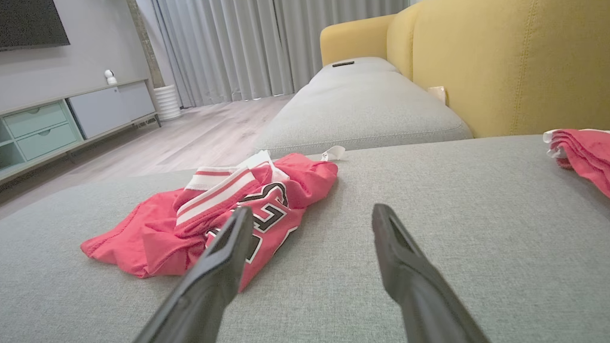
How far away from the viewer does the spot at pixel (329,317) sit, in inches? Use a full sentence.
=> Along the camera's viewing axis, the spot at pixel (329,317) is 8 in out.
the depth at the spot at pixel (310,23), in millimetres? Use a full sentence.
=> In this image, the depth of the spot at pixel (310,23) is roughly 3603 mm.
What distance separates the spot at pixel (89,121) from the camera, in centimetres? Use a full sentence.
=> From the lens, the spot at pixel (89,121) is about 229 cm away.
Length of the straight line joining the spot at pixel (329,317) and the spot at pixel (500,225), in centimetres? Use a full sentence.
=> The distance of the spot at pixel (329,317) from the spot at pixel (500,225) is about 17 cm.
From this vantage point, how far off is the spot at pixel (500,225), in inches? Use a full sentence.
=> The spot at pixel (500,225) has a depth from the camera of 10 in.
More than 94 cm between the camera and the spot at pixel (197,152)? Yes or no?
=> yes
